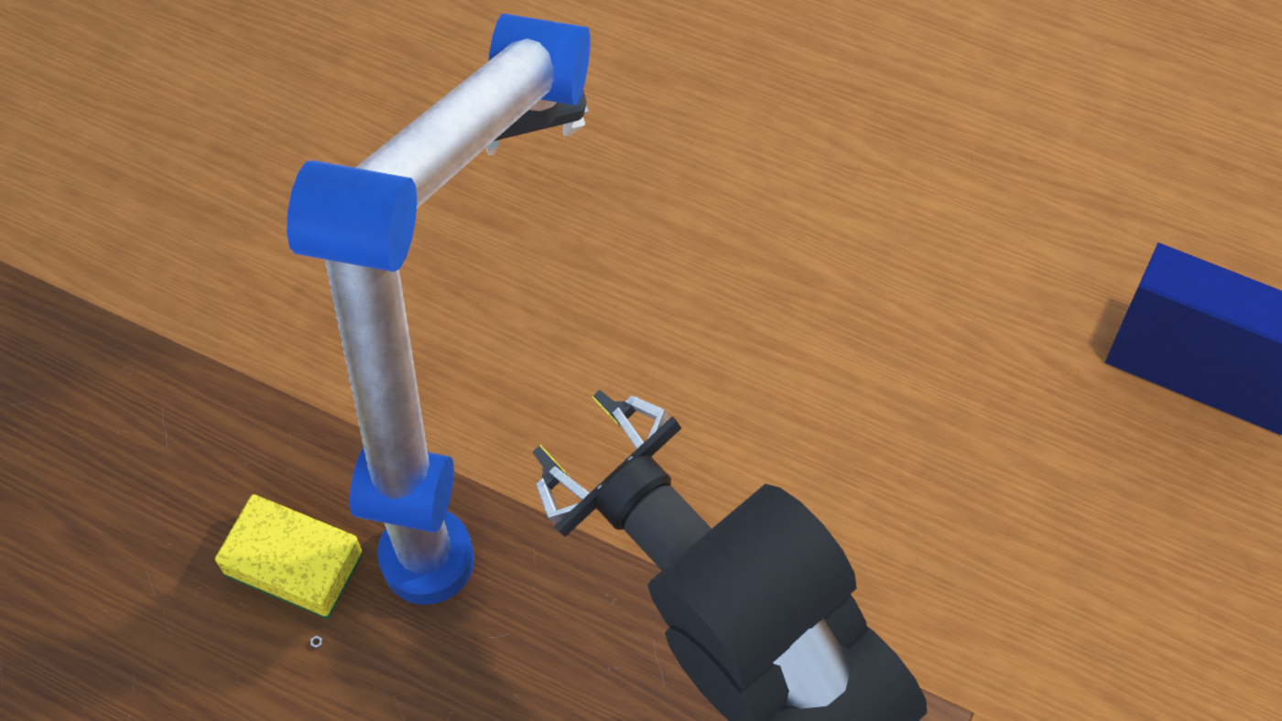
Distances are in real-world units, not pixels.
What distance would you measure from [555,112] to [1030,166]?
1.32m

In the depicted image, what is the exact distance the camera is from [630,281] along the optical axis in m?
2.65

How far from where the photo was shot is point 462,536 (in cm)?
163.4

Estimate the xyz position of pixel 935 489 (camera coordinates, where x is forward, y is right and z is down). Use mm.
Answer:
(2488, 408, 179)

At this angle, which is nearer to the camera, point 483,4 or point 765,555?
point 765,555

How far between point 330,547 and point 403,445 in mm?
253

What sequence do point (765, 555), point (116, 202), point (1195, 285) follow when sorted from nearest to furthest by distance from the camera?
point (765, 555)
point (1195, 285)
point (116, 202)

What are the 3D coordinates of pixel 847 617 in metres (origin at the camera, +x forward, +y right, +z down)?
(1.382, 0.159, 0.198)

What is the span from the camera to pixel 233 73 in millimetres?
2845

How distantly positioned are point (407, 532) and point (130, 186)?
4.636 ft

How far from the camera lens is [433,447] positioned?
2.53m

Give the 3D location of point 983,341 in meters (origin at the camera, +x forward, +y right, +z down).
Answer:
(2.594, 0.494, -0.027)

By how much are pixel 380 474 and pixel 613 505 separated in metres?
0.19

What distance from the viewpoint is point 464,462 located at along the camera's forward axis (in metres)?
2.52

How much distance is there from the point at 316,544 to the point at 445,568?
0.393 feet

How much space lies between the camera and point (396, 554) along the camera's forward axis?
63.23 inches

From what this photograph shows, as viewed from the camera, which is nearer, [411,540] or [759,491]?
[759,491]

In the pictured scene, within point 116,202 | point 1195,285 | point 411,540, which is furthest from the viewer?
point 116,202

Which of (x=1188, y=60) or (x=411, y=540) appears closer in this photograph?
(x=411, y=540)

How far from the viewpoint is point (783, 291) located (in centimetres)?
264.0

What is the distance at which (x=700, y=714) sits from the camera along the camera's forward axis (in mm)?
1589

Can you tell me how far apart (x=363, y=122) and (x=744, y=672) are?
1670 mm

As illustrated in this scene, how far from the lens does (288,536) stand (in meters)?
1.63
